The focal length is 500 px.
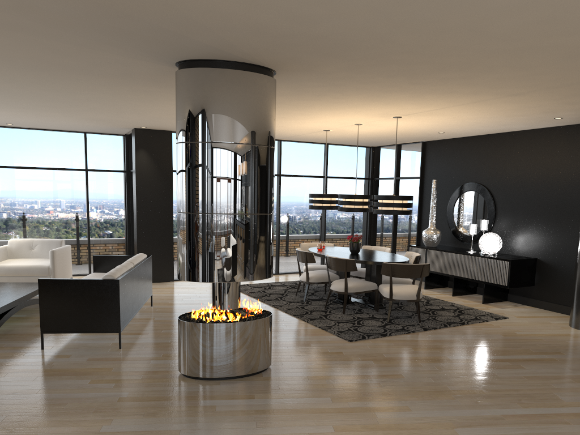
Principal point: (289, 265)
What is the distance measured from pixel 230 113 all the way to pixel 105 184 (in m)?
6.40

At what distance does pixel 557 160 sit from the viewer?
737 cm

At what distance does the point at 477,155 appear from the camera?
864 cm

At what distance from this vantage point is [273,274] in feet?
33.9

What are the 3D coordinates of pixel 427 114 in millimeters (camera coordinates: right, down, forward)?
(1811, -1979, 6567)

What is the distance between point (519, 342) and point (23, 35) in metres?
5.73

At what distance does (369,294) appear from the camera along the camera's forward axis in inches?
310

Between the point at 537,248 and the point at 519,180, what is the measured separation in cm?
112

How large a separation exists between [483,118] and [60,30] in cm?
541

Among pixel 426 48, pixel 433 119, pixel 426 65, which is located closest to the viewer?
pixel 426 48

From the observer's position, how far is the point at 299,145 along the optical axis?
10.3 meters

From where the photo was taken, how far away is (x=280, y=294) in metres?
8.25

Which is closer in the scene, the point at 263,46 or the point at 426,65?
the point at 263,46

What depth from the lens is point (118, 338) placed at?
5656mm

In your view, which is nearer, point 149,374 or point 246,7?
point 246,7

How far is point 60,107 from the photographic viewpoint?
6.67 meters

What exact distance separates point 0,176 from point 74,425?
276 inches

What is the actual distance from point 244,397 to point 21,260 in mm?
5468

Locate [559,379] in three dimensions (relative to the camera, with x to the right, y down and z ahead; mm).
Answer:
(2527, 1071, 4681)

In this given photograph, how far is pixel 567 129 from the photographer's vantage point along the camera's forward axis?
7195 mm

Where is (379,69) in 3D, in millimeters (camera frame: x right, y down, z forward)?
(766, -1673, 4268)

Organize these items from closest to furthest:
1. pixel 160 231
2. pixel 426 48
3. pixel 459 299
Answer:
pixel 426 48 < pixel 459 299 < pixel 160 231

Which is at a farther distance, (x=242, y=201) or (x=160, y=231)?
(x=160, y=231)
